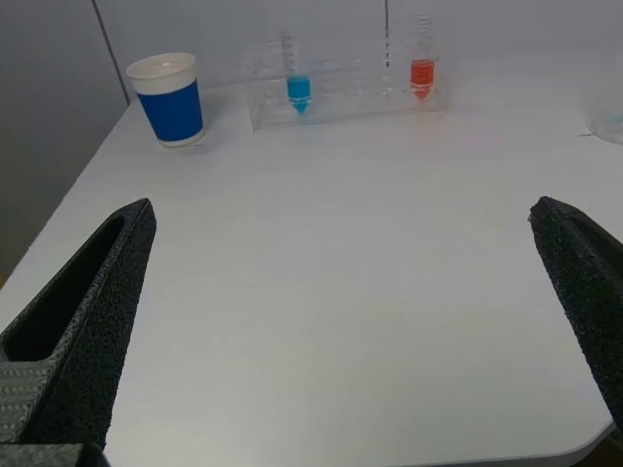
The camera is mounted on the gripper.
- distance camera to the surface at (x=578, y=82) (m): 0.605
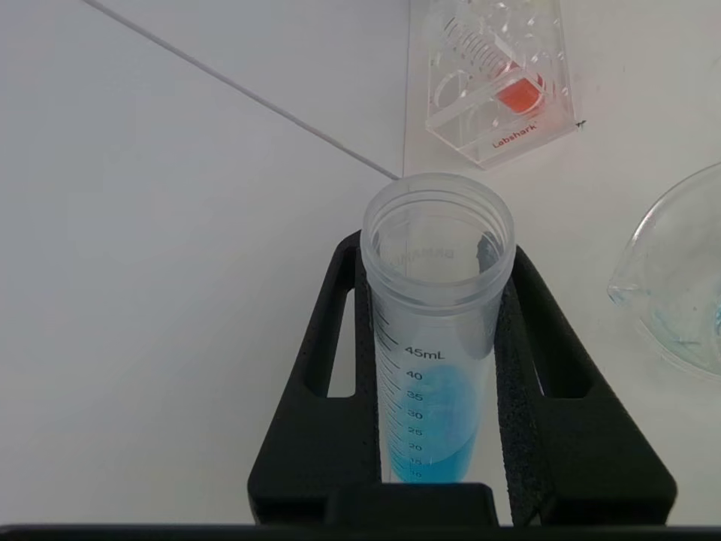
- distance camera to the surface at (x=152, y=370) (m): 0.287
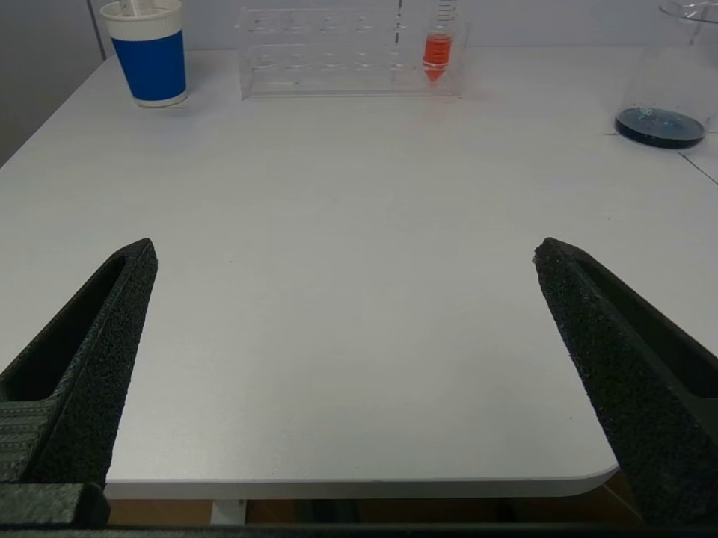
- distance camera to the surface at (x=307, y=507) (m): 0.219
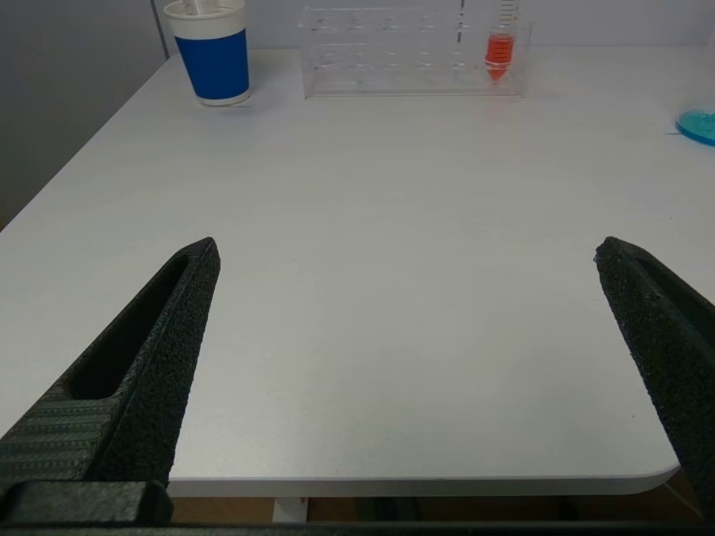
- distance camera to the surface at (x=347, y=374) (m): 0.253
